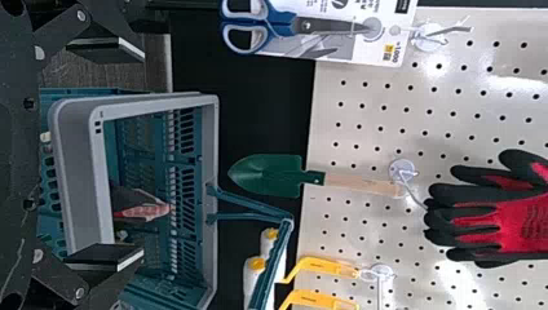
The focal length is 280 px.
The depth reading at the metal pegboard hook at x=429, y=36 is 34.3 centimeters.
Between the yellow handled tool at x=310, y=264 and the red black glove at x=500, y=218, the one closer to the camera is the red black glove.
